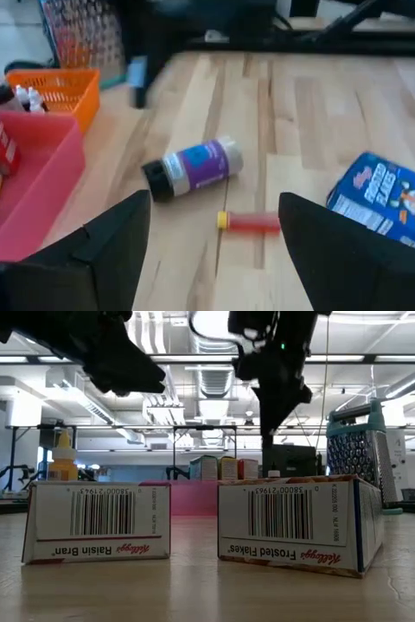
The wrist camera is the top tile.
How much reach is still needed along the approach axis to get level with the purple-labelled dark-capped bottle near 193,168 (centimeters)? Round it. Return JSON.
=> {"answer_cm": 19}
